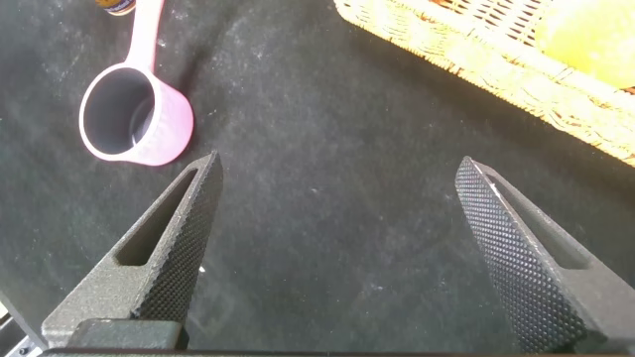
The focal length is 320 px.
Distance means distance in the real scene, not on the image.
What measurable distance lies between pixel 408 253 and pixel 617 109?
0.154 meters

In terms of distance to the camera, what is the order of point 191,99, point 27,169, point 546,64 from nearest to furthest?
point 546,64 → point 191,99 → point 27,169

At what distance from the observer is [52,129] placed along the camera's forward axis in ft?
1.237

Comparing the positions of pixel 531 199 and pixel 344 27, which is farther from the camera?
pixel 344 27

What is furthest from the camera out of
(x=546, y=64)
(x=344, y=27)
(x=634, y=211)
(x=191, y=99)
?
(x=191, y=99)

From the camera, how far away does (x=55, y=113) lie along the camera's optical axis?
37.9 cm

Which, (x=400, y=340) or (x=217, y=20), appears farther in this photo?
(x=217, y=20)

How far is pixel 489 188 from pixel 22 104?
1.709 ft

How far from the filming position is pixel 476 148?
0.246 meters

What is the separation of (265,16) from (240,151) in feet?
0.438

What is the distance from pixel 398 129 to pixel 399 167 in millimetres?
31

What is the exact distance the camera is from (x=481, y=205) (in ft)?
0.345

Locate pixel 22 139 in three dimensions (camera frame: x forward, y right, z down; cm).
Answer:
(38.9, -35.8, -5.2)

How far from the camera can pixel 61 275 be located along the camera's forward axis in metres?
0.352

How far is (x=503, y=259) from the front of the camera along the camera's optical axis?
9.2 centimetres

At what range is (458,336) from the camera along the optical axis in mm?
237

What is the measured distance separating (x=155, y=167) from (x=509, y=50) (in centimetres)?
31.8

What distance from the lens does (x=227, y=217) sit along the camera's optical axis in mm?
301

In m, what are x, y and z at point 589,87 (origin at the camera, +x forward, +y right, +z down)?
(0.173, 0.149, -0.051)

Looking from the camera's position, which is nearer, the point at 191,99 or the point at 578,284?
the point at 578,284

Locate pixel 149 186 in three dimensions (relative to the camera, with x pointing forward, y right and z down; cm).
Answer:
(33.0, -17.1, 0.5)

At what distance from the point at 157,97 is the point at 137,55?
1.91 inches

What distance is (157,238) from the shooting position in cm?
9.1
